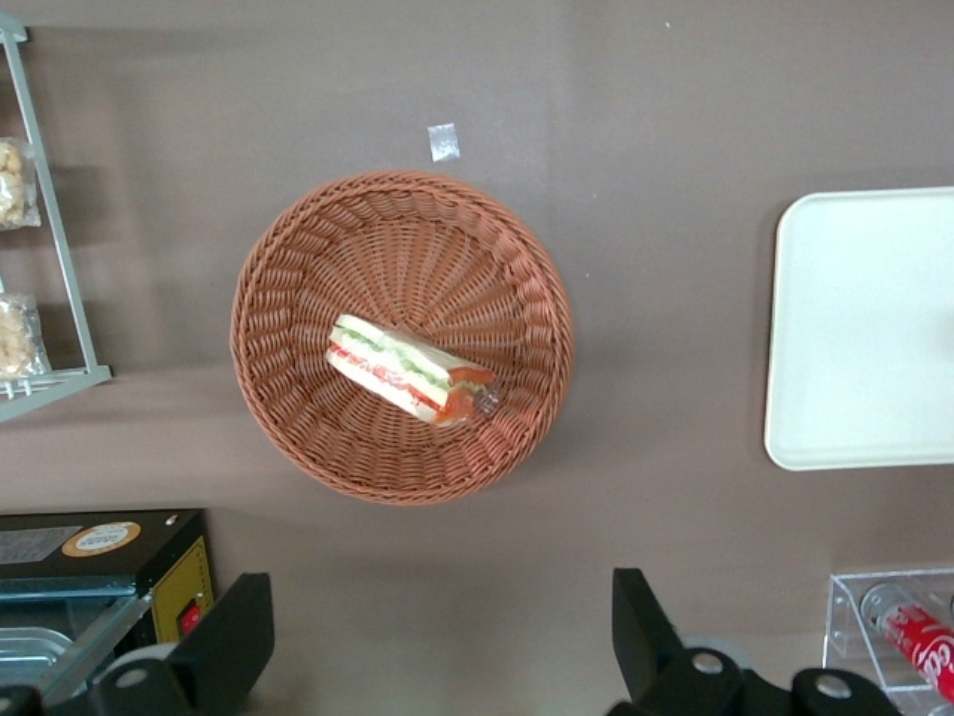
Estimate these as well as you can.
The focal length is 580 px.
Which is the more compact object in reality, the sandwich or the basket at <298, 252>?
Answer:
the sandwich
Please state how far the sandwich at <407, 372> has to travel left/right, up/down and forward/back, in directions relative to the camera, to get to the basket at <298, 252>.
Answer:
10.2 cm left; 10.4 cm up; 5.0 cm forward
